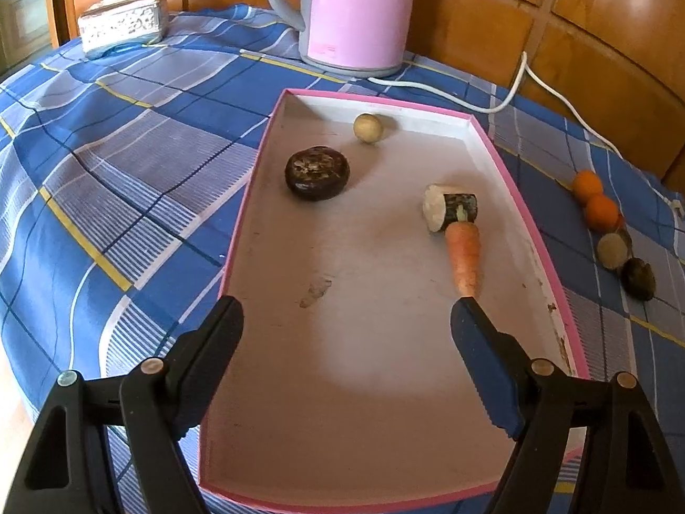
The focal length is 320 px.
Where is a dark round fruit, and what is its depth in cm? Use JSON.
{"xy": [318, 173], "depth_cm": 21.3}
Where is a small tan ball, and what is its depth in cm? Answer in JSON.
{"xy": [367, 127], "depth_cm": 26.9}
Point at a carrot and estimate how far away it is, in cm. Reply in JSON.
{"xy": [465, 256], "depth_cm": 18.2}
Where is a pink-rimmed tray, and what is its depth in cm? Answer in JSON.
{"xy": [253, 182], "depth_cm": 19.6}
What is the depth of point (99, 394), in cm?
5.4
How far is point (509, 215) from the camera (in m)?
0.224
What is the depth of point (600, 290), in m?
0.211
